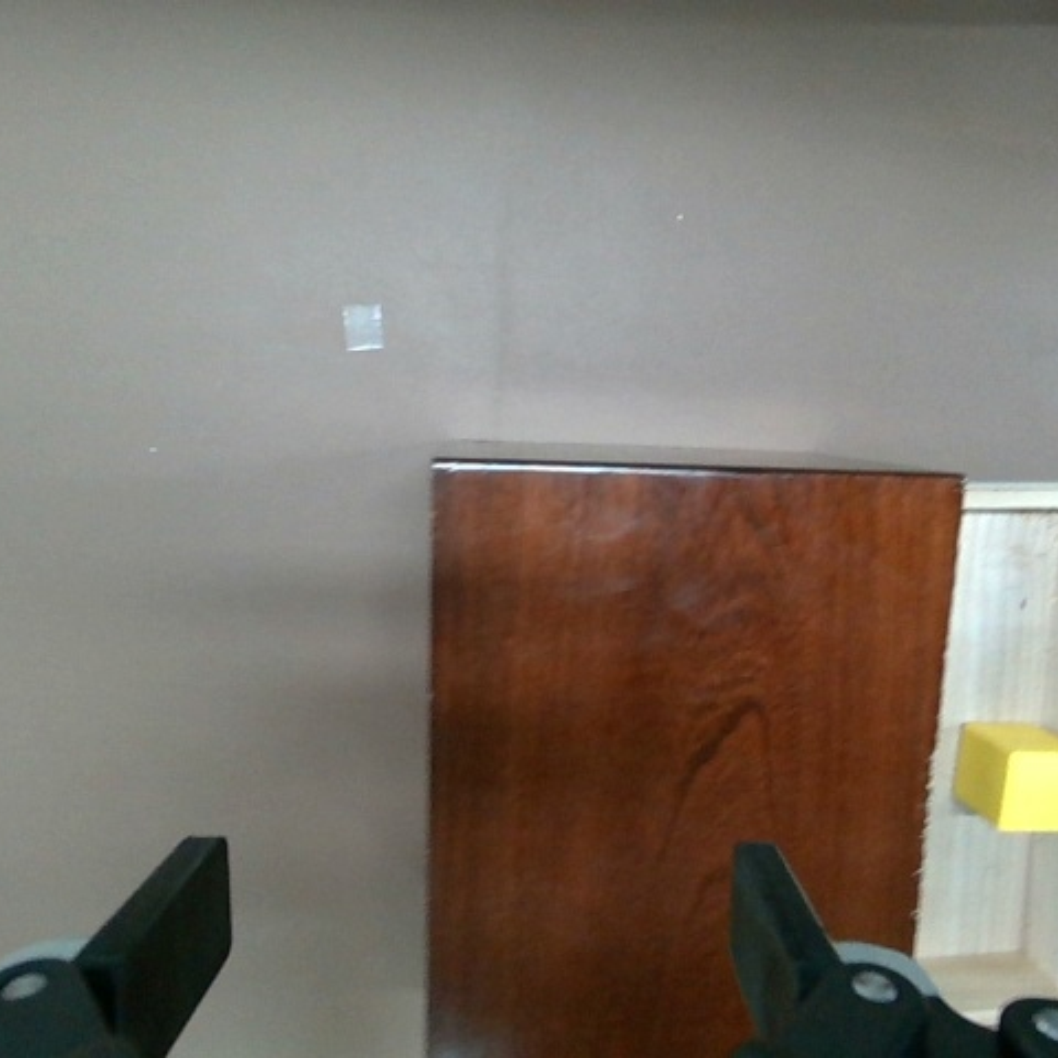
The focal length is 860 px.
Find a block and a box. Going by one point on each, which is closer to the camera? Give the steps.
Block: at (1019, 776), depth ≈ 48.8 cm
Box: at (695, 750), depth ≈ 42.1 cm
Compare the depths: 42.1 < 48.8
Closer to the camera: box
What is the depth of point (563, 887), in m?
0.426
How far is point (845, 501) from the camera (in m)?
0.408
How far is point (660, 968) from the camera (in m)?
0.437
